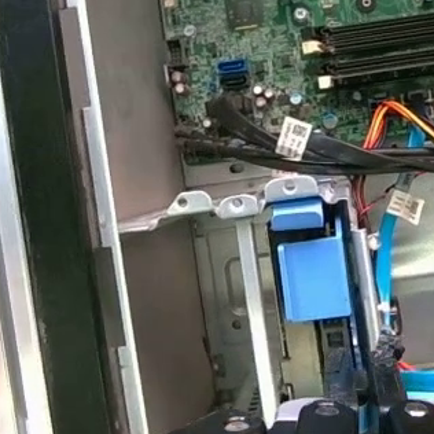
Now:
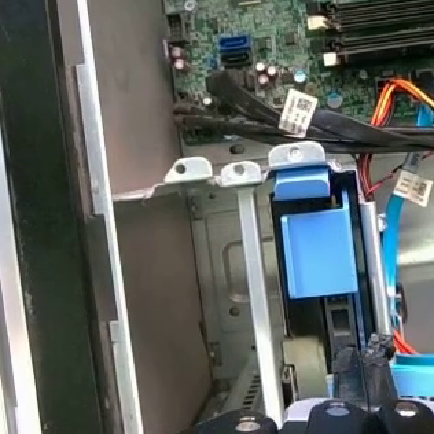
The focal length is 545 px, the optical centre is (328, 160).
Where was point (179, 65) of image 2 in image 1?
[179, 89]
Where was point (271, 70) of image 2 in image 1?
[268, 93]
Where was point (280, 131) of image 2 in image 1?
[277, 155]
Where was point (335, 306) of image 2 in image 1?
[330, 329]
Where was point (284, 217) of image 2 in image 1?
[281, 246]
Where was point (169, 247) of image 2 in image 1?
[172, 266]
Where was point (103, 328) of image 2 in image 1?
[112, 354]
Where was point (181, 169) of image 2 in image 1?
[184, 203]
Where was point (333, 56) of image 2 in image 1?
[327, 80]
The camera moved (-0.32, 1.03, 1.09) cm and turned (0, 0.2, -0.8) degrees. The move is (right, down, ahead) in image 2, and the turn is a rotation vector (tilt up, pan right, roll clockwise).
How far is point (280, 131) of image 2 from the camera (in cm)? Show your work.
Match in image 1: (277, 155)
Lens distortion: small
Corrected for the turn = (277, 155) rotated by (0, -0.2, 0.8) degrees = (275, 154)
Disparity in y = 154 - 131 = 23 px
Pixels from centre = 154 - 160 = -6 px
Depth = (focal length * move down - pixels from centre * move ahead) / disparity = (545 * 1.03 - (-6) * 1.09) / 23 = (561.35 - (-6.54)) / 23 = 567.89 / 23 = 24.7 cm
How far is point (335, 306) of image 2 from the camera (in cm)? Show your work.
Match in image 1: (330, 329)
Lens distortion: small
Corrected for the turn = (330, 329) rotated by (0, -0.2, 0.8) degrees = (326, 329)
Disparity in y = 329 - 306 = 23 px
Pixels from centre = 329 - 160 = 169 px
Depth = (focal length * move down - pixels from centre * move ahead) / disparity = (545 * 1.03 - 169 * 1.09) / 23 = (561.35 - 184.21) / 23 = 377.14 / 23 = 16.4 cm
